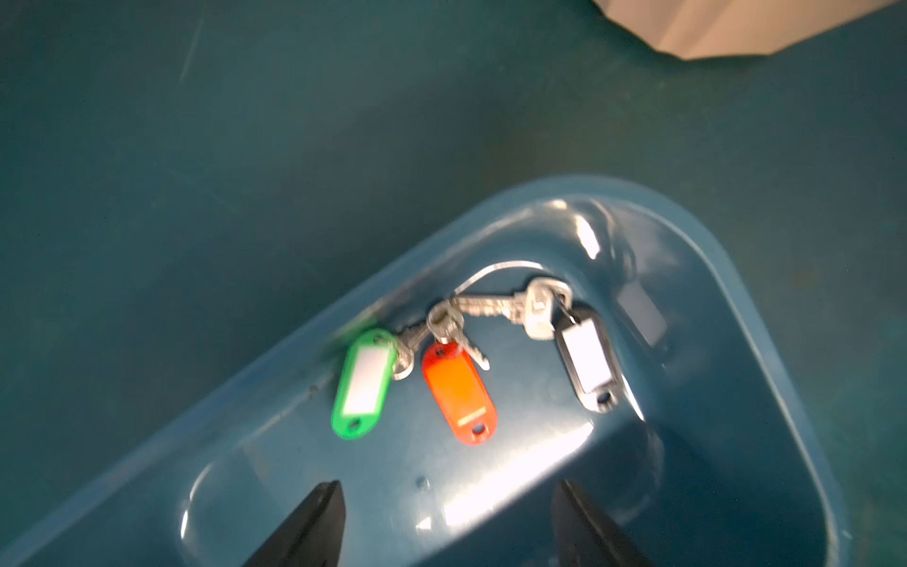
If the storage box at 731,277 slid sideways at a constant speed, which way, right or left, would get it out of the photo later?
(a) right (b) left
(b)
Suppose a hand passes sideways just in front of the lens, blocking the green-tagged key at 363,382 later than the black-tagged key at 586,357. From which side, left or right, did it enter?
(a) right (b) left
(a)
